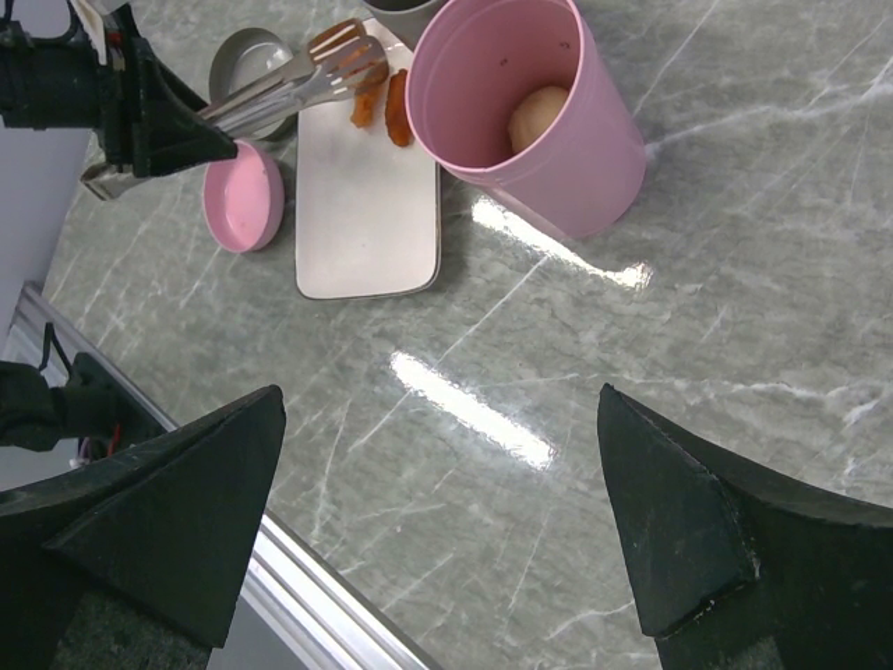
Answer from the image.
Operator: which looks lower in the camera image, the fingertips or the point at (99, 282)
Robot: The fingertips
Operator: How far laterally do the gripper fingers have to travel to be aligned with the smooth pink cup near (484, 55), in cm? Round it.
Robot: Right by 2 cm
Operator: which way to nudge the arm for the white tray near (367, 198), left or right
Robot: Left
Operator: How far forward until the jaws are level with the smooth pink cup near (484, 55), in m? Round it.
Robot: 0.27 m
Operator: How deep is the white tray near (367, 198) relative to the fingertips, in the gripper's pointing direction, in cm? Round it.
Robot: 33 cm
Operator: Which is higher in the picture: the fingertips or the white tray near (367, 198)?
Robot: The white tray near (367, 198)
